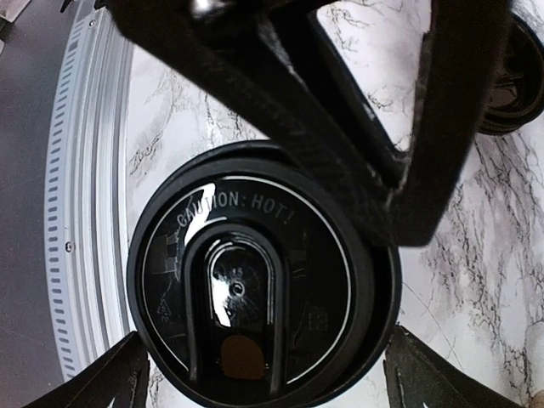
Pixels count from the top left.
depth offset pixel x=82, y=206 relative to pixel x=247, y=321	7 inches
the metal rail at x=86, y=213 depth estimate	9 inches
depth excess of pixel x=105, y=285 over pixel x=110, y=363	6 inches
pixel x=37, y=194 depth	10 inches
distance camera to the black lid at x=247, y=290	3 inches
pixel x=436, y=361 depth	3 inches
